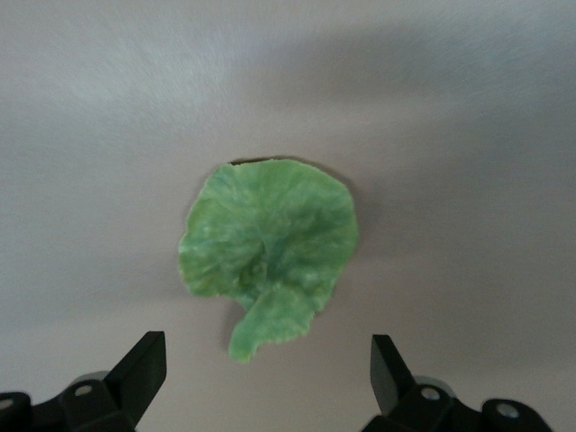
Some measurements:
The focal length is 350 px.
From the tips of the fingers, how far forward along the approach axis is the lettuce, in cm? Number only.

6.2

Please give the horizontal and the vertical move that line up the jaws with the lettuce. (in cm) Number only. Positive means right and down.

(-0.4, -3.9)

